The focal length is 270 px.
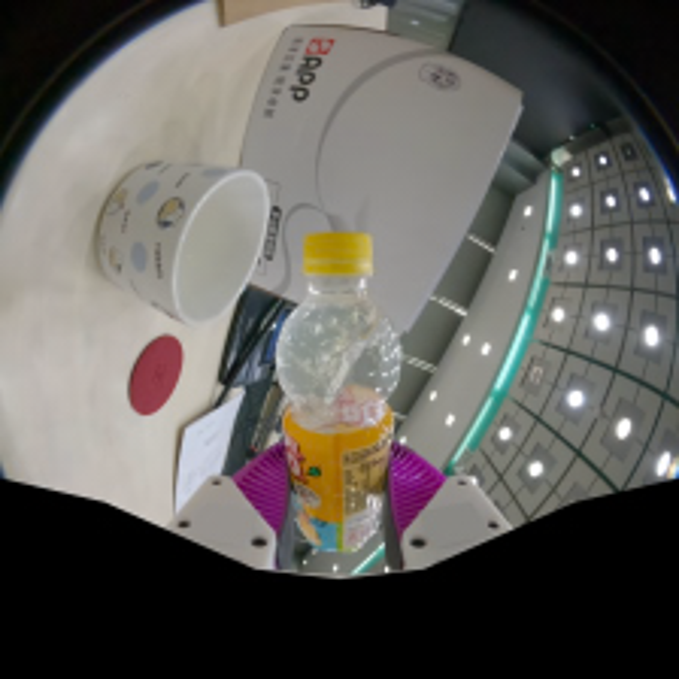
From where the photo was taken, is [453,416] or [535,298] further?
[453,416]

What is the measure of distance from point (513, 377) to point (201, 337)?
341.6 centimetres

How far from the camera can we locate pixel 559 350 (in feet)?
6.654

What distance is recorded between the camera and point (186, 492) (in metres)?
0.355

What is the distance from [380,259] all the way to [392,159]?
3.62 inches

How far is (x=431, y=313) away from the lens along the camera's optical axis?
5.012 m

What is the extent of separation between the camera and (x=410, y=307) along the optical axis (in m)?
0.255

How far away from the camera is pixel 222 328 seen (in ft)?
1.160

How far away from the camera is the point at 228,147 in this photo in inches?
6.87

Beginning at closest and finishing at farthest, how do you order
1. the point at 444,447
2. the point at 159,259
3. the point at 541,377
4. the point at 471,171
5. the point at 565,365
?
the point at 159,259, the point at 471,171, the point at 565,365, the point at 541,377, the point at 444,447

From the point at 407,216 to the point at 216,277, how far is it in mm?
158

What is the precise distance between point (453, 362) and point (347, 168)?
4934 mm

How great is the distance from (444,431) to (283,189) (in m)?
4.338

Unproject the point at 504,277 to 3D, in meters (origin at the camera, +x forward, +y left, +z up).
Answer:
(3.678, -2.719, 1.014)

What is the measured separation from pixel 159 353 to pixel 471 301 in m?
5.398

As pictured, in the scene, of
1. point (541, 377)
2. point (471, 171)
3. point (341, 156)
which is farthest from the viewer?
point (541, 377)

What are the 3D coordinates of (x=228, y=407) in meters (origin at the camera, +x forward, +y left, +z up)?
(0.452, 0.206, -0.128)

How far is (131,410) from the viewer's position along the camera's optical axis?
0.186m

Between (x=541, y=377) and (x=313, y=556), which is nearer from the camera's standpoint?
(x=541, y=377)

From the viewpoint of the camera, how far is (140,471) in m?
0.212

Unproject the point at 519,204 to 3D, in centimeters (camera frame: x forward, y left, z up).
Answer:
(354.6, -332.8, 248.1)

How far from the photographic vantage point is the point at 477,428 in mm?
3089

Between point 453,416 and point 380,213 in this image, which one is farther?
point 453,416
